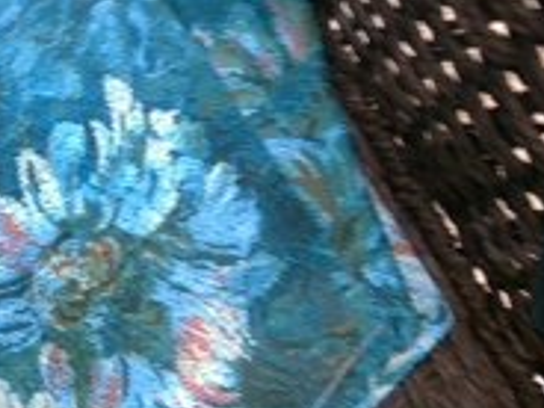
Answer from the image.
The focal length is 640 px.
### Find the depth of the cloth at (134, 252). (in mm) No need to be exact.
About 168 millimeters

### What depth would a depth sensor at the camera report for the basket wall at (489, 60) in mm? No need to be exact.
About 156 millimeters

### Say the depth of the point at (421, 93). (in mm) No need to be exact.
About 187 millimeters

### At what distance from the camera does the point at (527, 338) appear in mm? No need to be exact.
About 195 millimeters

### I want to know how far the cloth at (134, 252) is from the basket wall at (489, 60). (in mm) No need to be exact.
About 98 millimeters

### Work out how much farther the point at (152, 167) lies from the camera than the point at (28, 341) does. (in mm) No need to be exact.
About 26 millimeters

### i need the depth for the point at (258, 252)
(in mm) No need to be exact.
About 176 millimeters

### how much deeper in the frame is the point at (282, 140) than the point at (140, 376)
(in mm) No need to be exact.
About 43 millimeters

